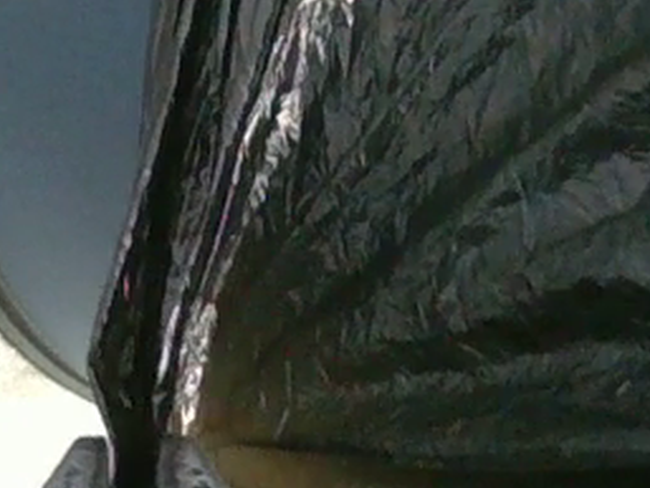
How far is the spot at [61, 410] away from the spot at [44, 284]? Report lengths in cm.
Approx. 4.3 cm.

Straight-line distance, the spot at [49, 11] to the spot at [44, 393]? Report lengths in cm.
Approx. 9.7 cm.

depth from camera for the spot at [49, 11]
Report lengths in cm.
Approx. 21.2 cm.

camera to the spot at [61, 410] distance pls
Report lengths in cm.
Approx. 26.7 cm.

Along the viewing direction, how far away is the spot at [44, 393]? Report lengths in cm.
Approx. 26.1 cm.

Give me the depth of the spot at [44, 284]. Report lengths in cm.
Approx. 23.9 cm.

